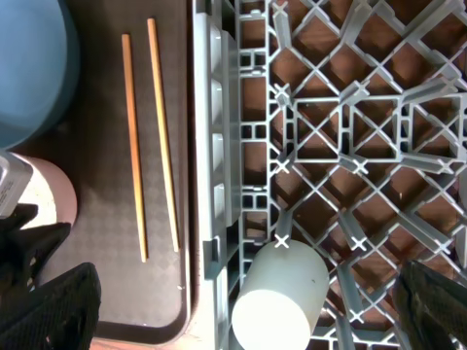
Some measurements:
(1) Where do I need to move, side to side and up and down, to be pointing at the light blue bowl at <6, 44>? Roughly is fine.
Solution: Left 26cm; up 6cm
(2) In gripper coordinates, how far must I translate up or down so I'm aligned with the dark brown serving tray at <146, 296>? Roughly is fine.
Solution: Down 20cm
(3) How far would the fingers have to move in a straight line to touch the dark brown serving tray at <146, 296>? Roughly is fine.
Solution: 30cm
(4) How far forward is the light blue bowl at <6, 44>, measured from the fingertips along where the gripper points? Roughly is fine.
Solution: 30cm
